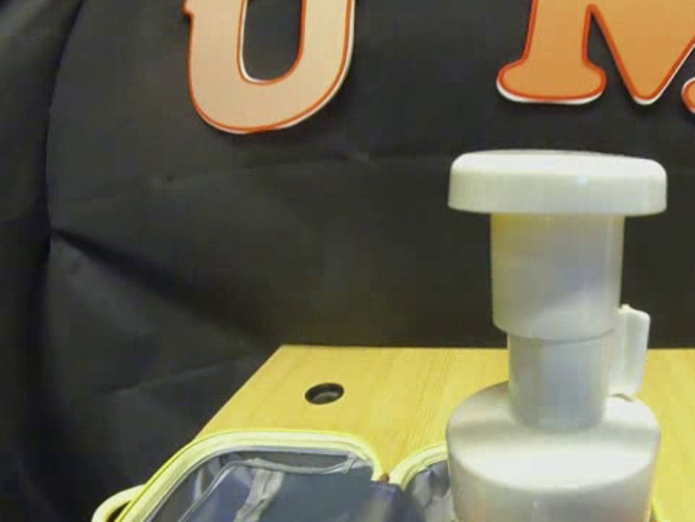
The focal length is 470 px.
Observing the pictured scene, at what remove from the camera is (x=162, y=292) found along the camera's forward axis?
79.0 cm

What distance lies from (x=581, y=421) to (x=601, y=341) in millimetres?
20

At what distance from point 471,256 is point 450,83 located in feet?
0.840

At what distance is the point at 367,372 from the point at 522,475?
0.564 metres

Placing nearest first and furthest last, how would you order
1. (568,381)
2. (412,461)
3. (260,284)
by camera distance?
(568,381) < (412,461) < (260,284)

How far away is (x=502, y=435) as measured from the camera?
84mm

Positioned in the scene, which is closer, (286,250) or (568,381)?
(568,381)

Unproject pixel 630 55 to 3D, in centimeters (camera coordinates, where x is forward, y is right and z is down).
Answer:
(41.0, 28.0, -28.4)

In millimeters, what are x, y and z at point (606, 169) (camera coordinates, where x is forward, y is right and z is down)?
(65, 40, -18)

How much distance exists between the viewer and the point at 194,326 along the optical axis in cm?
79.7

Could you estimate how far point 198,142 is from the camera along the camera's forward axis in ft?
2.109

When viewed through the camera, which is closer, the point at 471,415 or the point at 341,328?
the point at 471,415

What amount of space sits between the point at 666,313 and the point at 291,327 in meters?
0.574

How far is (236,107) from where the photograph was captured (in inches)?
23.62

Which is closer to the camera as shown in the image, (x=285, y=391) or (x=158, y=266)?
(x=285, y=391)

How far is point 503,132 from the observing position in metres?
0.508

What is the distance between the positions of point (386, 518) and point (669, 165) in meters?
0.530

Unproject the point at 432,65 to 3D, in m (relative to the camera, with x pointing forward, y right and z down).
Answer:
(0.500, 0.075, -0.260)

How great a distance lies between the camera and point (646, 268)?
507 millimetres

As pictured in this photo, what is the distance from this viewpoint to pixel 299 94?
1.852 feet

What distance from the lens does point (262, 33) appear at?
547 mm

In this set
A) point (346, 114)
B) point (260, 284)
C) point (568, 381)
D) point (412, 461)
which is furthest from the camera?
point (260, 284)

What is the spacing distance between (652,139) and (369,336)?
50.5 cm
